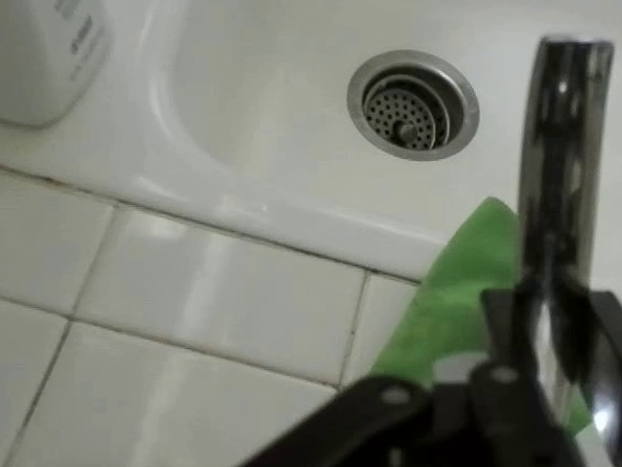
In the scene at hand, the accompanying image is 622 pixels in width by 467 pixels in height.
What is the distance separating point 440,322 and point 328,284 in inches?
2.15

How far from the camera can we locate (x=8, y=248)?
0.338m

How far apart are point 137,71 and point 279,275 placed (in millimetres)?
129

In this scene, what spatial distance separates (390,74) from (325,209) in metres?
0.332

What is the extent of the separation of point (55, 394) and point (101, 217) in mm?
79

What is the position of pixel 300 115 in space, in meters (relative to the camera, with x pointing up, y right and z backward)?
(0.096, -0.008, -0.633)

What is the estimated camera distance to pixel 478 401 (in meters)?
0.117

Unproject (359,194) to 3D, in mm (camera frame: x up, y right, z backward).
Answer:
(30, 38, -597)

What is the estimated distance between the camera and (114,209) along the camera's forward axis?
350 mm

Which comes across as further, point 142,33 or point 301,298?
point 142,33

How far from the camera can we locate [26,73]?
0.333 meters

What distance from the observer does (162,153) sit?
367mm

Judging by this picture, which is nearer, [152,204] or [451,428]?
[451,428]

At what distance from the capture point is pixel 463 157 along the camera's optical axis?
2.068 feet

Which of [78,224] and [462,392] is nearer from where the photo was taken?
[462,392]

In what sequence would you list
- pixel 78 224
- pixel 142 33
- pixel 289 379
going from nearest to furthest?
pixel 289 379 → pixel 78 224 → pixel 142 33

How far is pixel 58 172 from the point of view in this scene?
35.5cm

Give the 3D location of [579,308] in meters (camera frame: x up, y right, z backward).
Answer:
(-0.017, 0.059, -0.162)

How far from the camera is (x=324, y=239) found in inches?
13.82

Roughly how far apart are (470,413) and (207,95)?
0.377m

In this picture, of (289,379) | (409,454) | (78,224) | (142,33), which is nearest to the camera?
(409,454)

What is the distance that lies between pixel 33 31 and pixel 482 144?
40.7 centimetres

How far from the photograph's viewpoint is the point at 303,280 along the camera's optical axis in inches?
13.47
